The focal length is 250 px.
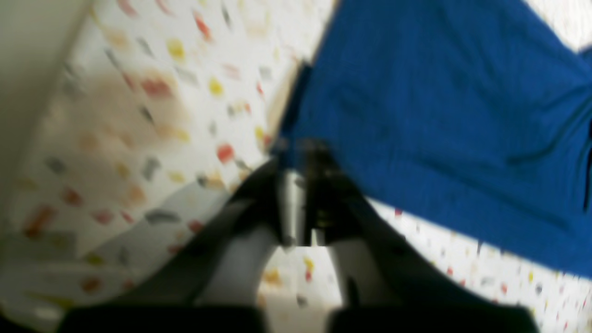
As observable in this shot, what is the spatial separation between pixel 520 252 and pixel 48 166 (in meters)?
0.42

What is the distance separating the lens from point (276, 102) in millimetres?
202

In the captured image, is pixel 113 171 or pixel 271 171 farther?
pixel 113 171

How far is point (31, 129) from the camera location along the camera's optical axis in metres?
0.15

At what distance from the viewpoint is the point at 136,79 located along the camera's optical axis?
171 mm

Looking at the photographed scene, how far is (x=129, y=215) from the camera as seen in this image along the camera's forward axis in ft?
0.53

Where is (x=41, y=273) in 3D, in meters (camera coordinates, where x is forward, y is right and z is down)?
(0.140, -0.148, 0.059)

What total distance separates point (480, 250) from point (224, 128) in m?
0.28

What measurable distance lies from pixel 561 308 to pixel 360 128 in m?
0.33

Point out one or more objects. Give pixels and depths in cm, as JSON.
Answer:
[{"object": "t-shirt", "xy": [440, 116], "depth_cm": 24.9}]

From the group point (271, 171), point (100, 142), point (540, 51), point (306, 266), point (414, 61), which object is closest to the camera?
point (271, 171)

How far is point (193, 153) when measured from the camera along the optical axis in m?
0.18

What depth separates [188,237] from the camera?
0.569 feet

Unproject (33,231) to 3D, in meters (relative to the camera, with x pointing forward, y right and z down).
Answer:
(0.141, -0.153, 0.036)

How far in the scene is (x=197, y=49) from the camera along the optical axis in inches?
7.36

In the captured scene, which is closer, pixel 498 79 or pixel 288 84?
pixel 288 84

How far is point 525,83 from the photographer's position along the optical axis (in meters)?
0.29

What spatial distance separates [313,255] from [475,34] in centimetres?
28.8
